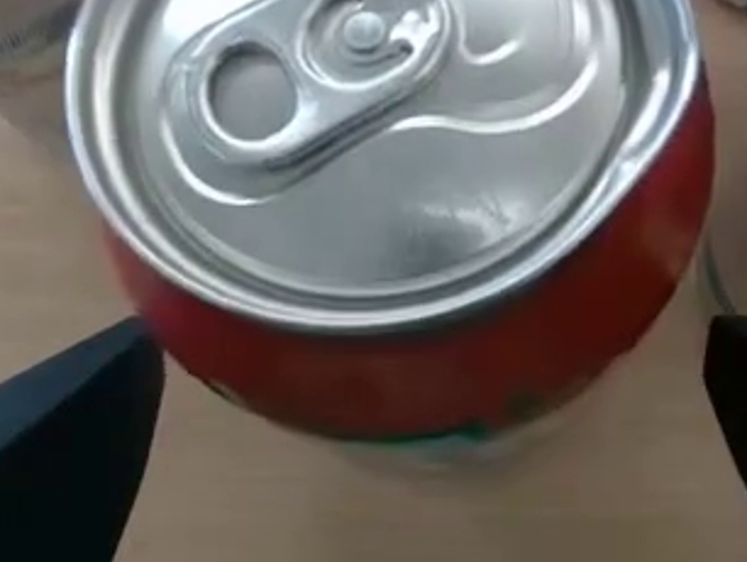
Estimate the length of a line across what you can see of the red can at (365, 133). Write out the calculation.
True span ≈ 6.0 cm
Opposite edges: (102, 219), (694, 26)
Apparent span = sqrt((694 - 102)^2 + (219 - 26)^2) = 623 px
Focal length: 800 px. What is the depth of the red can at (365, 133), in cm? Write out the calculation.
Distance = focal length * true span / apparent span = 800 * 6.0 / 623 = 7.7 cm
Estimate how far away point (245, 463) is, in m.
0.18
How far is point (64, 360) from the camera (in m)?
0.09
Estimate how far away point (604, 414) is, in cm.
17.1
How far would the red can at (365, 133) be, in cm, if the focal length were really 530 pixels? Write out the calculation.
Distance = focal length * true span / apparent span = 530 * 6.0 / 623 = 5.1 cm
